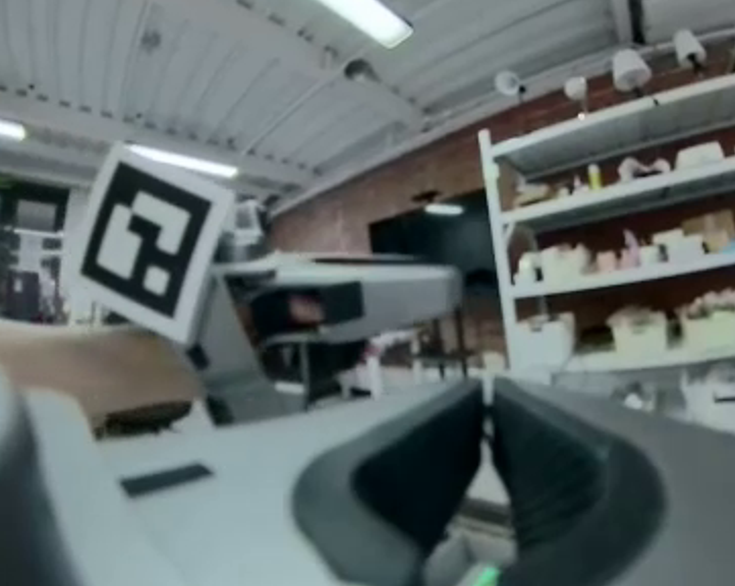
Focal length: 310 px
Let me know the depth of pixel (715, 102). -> Pixel (715, 102) sits about 26.1 in away.
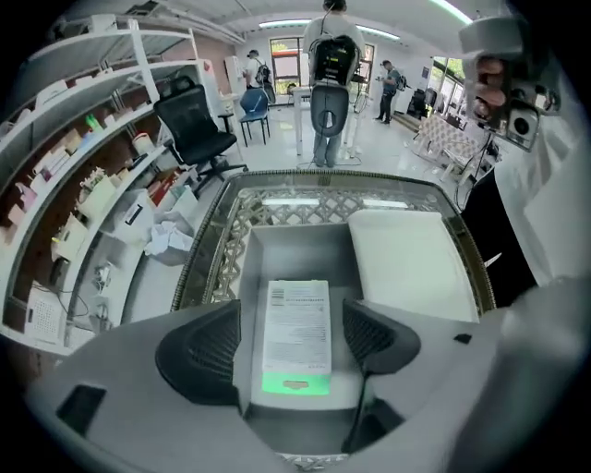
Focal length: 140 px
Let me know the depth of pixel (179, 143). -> Pixel (179, 143) sits about 37.9 in away.
